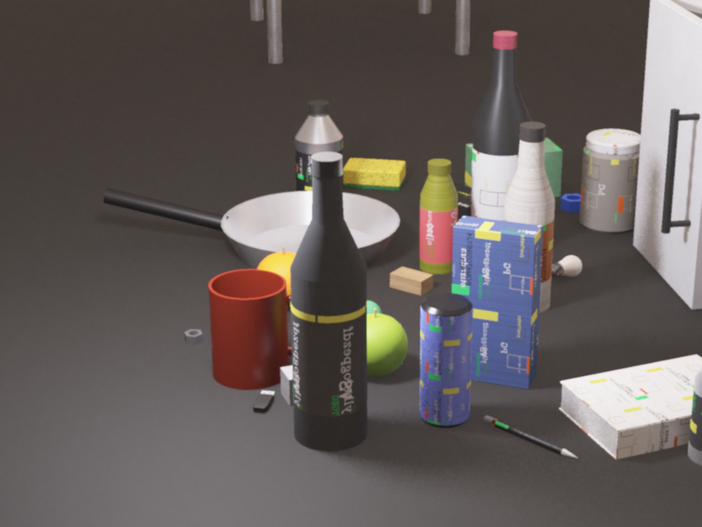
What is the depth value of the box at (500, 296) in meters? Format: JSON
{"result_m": 1.60}
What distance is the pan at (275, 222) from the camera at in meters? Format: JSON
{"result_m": 2.08}
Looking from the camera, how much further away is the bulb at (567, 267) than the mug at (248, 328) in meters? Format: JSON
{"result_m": 0.30}
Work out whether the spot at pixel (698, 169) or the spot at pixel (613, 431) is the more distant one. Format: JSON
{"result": "spot at pixel (698, 169)"}
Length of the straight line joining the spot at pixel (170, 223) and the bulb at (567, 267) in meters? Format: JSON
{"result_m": 0.58}
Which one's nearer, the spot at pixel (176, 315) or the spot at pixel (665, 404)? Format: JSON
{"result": "spot at pixel (665, 404)"}
